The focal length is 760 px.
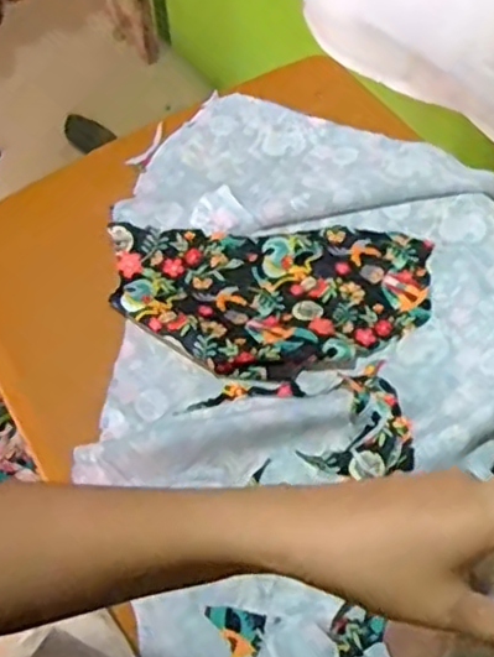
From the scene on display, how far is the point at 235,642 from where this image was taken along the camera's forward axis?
0.578 metres

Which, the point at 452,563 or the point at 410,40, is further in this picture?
the point at 410,40

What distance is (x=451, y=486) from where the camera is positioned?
0.317 metres

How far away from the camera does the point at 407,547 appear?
0.311m

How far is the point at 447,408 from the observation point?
0.653 metres

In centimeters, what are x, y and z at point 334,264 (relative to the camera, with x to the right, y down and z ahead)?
(8.3, -6.1, 71.6)

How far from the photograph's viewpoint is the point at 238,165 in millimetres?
765

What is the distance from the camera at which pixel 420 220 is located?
732 mm

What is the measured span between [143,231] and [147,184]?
68mm

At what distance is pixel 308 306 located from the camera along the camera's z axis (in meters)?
0.695

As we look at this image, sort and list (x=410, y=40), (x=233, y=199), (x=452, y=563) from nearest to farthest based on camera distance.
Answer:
(x=452, y=563), (x=233, y=199), (x=410, y=40)

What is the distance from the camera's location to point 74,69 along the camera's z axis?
1.715m

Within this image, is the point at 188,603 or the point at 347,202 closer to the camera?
the point at 188,603

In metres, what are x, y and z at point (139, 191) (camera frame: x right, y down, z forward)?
(-0.105, -0.135, 0.744)

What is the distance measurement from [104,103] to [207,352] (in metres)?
1.272

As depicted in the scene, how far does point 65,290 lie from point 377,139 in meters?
0.353

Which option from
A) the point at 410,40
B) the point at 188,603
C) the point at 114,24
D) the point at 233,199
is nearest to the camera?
the point at 188,603

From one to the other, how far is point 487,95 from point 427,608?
681 mm

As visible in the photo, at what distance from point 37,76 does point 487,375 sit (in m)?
1.405

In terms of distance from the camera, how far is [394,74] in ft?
3.019

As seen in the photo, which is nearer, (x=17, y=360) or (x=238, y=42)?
(x=17, y=360)

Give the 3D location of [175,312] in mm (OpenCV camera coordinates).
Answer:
(-63, -15, 677)

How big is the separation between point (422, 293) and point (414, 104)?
0.355 m
